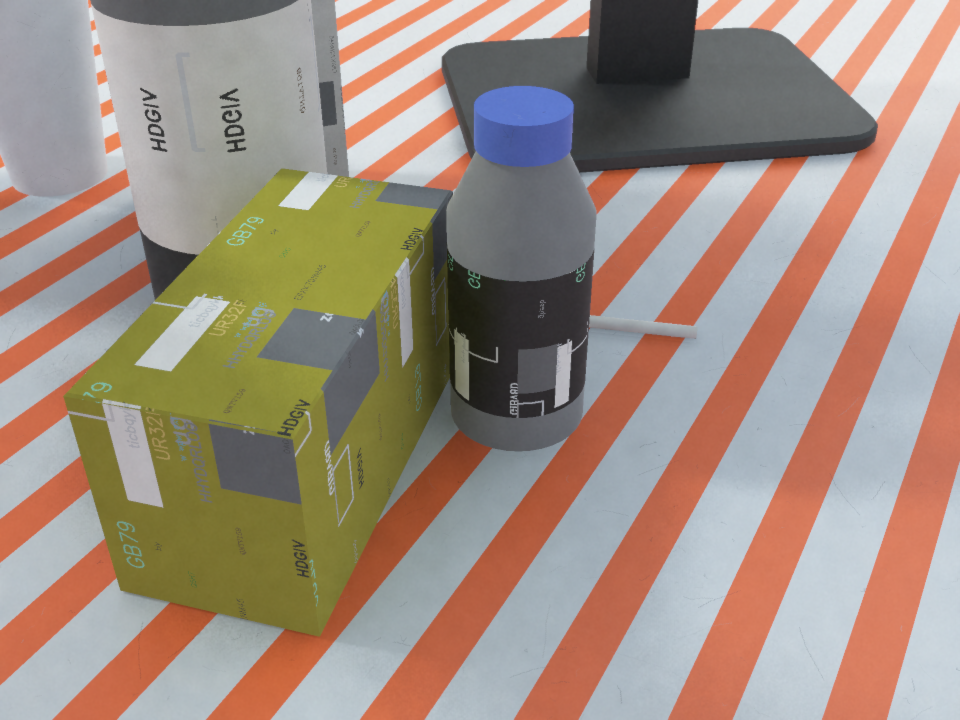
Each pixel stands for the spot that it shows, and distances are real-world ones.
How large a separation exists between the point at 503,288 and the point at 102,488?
13.1cm

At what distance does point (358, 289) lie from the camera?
31.8 centimetres

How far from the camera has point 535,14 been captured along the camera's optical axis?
741 mm

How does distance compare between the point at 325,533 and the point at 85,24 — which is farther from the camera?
the point at 85,24

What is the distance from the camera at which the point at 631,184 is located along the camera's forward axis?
0.54m

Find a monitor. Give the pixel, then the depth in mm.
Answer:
[668,90], 607 mm

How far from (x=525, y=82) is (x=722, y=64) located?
12.1 centimetres

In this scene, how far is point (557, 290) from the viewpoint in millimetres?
338

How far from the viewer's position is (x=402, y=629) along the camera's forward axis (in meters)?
0.31

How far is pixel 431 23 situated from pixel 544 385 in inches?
17.32

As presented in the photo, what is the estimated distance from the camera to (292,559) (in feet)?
0.96

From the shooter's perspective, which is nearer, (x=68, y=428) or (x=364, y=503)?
(x=364, y=503)

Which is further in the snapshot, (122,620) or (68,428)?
(68,428)

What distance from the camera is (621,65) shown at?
24.03 inches

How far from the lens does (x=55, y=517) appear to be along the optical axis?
349 millimetres

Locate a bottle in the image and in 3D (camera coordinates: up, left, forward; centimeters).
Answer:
[520, 274], at (2.6, -1.2, 33.2)

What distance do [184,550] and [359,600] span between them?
5.3 cm

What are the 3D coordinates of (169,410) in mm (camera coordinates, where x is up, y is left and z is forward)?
(-13, 78, 273)

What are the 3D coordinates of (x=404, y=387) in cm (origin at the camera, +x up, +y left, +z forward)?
(-0.9, 2.5, 35.1)
